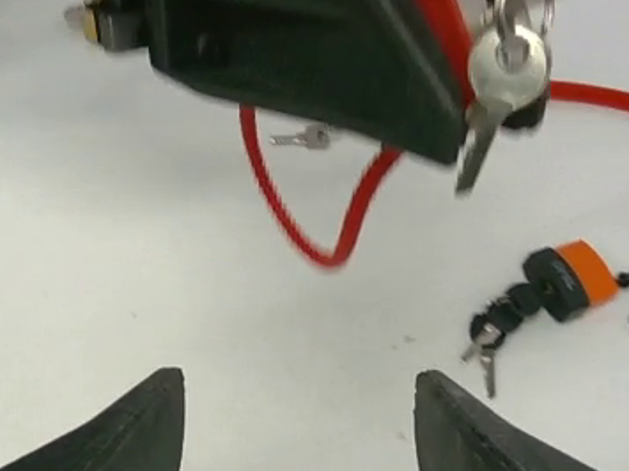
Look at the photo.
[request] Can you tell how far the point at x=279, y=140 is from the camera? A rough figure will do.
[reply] 49 centimetres
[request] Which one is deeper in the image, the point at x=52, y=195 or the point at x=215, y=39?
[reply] The point at x=52, y=195
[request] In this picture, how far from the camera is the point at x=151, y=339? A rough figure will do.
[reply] 41 centimetres
